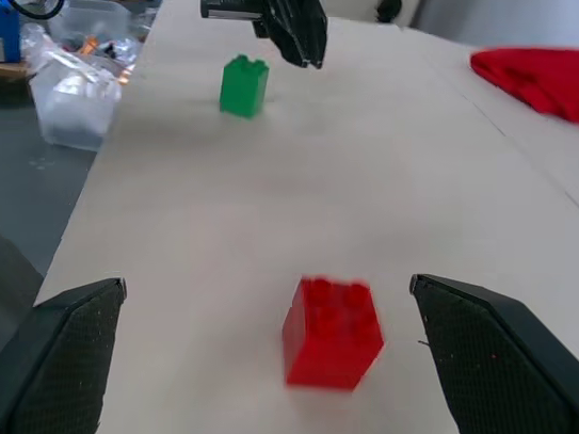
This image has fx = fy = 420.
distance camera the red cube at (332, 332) Somewhere near 16.2 cm.
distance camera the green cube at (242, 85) Somewhere near 34.7 cm.
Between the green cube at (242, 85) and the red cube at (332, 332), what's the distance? approx 25.4 cm
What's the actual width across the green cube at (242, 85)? Just about 3.7 cm.
